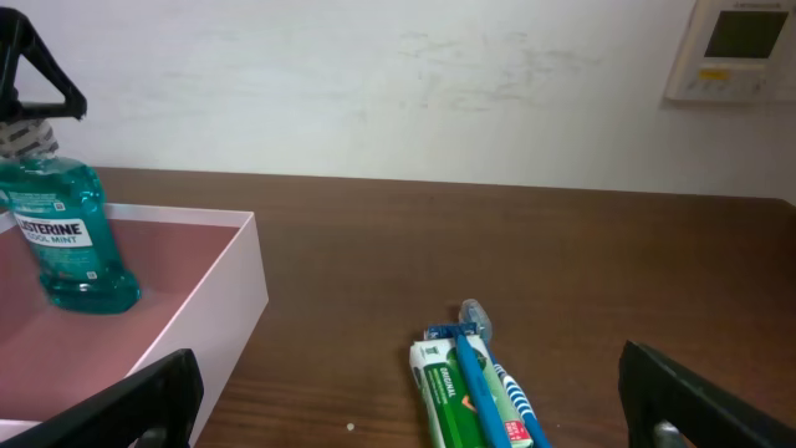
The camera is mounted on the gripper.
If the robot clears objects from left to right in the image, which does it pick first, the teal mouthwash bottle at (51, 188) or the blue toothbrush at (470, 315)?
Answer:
the teal mouthwash bottle
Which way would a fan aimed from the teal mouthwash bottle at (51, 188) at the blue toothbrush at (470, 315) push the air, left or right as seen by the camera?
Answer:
right
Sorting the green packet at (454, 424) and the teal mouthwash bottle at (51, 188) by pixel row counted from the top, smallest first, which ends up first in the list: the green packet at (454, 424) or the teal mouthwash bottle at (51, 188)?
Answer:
the teal mouthwash bottle
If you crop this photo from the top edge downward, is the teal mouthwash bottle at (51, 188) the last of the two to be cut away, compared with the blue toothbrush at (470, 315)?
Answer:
no
